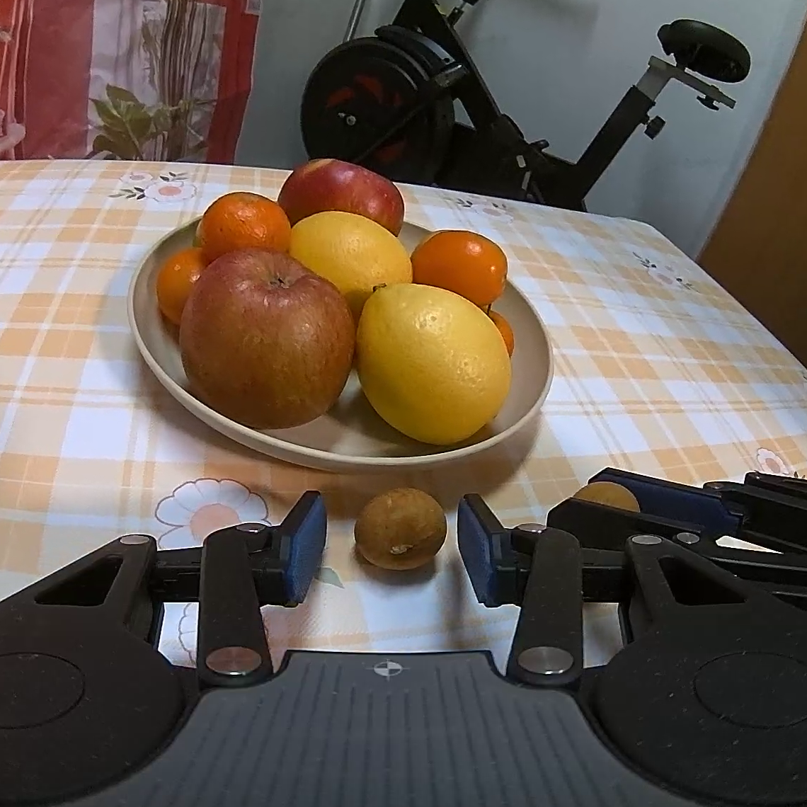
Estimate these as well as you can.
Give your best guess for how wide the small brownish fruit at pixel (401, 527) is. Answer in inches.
~1.1 inches

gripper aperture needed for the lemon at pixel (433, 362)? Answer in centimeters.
~5.9 centimeters

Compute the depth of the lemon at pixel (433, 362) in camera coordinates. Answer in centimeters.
~18.2 centimeters

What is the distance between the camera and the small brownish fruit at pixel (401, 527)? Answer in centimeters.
~14.8 centimeters

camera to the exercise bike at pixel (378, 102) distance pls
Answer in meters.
~1.220 meters

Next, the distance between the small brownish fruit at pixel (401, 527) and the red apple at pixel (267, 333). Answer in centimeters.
~7.4 centimeters

